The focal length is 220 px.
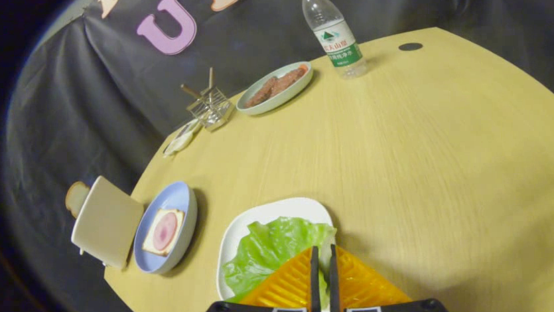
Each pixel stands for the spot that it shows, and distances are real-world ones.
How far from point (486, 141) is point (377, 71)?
0.28m

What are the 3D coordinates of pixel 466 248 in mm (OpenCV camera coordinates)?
(138, 82, 103)

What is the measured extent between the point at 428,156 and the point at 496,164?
0.248ft

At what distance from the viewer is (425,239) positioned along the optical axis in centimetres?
13.2

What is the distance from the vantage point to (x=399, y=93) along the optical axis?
0.28 metres

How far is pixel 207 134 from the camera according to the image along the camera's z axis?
0.62m

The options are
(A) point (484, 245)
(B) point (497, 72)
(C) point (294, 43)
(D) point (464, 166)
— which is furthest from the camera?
(C) point (294, 43)

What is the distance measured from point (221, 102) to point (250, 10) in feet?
1.39

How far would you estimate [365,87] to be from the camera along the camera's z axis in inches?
13.61

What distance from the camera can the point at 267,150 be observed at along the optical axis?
36.8cm

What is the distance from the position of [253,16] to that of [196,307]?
0.91 meters

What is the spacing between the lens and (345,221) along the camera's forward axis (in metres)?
0.19

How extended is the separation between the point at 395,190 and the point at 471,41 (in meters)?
0.77

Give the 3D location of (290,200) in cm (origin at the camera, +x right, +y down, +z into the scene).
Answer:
(1.4, 5.4, 22.8)

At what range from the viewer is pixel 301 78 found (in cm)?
44.6

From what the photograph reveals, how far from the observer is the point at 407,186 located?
0.581ft

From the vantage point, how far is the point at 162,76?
2.933 feet

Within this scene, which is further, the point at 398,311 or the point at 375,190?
the point at 375,190

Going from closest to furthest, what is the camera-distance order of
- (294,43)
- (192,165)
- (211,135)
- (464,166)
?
(464,166), (192,165), (211,135), (294,43)

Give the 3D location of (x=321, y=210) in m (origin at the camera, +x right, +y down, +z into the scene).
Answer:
(0.041, 0.059, 0.197)

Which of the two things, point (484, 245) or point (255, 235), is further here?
point (255, 235)

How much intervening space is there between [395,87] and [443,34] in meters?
0.34

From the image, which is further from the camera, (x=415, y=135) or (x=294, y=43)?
(x=294, y=43)
